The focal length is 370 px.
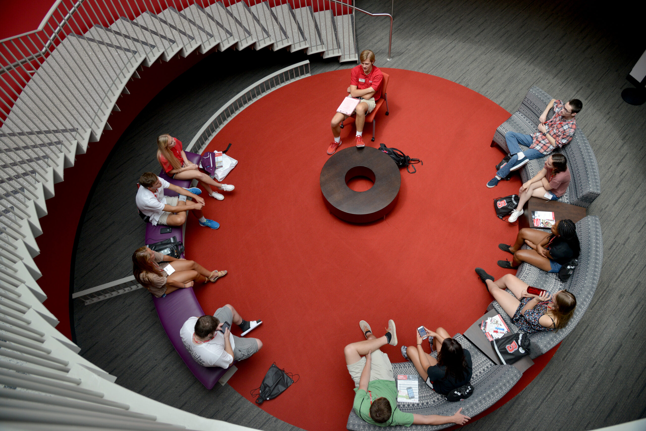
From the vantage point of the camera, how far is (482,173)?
6488 millimetres

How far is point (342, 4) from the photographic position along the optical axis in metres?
7.90

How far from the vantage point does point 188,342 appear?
4.49 metres

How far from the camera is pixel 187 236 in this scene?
629 centimetres

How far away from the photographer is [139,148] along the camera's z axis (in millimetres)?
7418

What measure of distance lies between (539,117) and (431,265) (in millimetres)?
3111

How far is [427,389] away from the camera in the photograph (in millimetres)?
4527

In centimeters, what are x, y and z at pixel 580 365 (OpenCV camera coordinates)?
(347, 202, 493)

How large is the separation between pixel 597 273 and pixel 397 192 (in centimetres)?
280

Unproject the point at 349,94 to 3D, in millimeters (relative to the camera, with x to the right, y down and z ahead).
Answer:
(526, -2367, 7152)

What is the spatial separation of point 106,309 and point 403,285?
467 cm

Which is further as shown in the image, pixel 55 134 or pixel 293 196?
pixel 293 196

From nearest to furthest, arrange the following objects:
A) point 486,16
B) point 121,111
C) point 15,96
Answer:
point 15,96 < point 121,111 < point 486,16

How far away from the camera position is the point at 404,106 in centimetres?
743

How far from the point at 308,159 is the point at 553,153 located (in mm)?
4027

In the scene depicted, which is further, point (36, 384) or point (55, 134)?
point (55, 134)

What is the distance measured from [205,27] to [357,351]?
672 centimetres

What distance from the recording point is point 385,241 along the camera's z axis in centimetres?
601

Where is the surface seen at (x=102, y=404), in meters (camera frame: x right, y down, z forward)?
(-1.58, 1.35, 2.61)

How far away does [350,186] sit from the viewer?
21.6ft

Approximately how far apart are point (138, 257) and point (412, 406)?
3867 millimetres

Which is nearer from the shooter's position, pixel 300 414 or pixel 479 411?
pixel 479 411

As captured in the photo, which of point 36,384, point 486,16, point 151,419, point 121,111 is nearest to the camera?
point 36,384
